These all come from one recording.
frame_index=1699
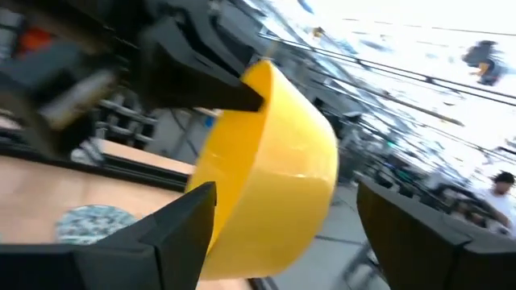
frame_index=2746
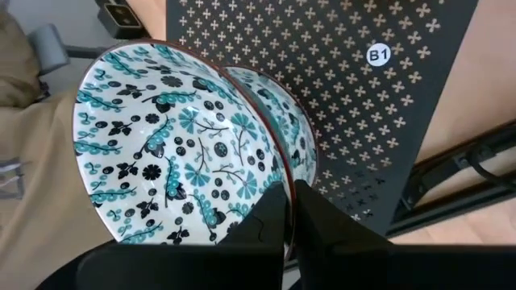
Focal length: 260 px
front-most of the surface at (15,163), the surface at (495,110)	the surface at (495,110)
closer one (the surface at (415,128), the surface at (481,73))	the surface at (415,128)
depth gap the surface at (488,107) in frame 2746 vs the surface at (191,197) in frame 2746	111 millimetres
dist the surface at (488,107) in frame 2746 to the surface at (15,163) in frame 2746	737 millimetres
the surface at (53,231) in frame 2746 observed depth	459 millimetres
